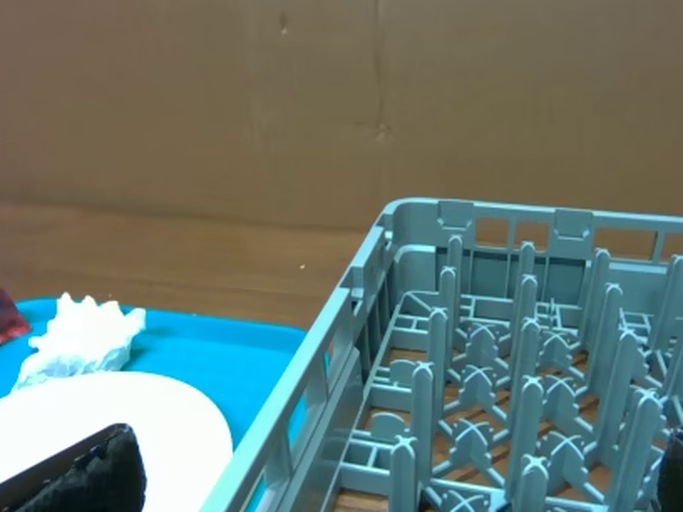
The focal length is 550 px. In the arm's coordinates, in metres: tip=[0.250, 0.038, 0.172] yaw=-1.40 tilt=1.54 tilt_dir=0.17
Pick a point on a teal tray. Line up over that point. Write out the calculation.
Teal tray: at (228, 360)
Spot straight below the gripper: below the picture
Error right in the picture ≈ -0.129 m
Error up in the picture ≈ 0.265 m
Picture right, in the arm's axes = (cos(yaw), sin(yaw)) = (cos(-1.40), sin(-1.40)) = (0.170, -0.985)
Picture up, in the arm's axes = (-sin(yaw), cos(yaw)) = (0.985, 0.170)
Move = error right × picture right + error up × picture up = -0.129 × (0.170, -0.985) + 0.265 × (0.985, 0.170) = (0.239, 0.172) m
Goal = tip + move = (0.250, 0.038) + (0.239, 0.172) = (0.489, 0.210) m
Length of the move = √(0.239² + 0.172²) = 0.294 m
Lined up already (within 0.02 m)? 0.294 ≥ 0.02, so no
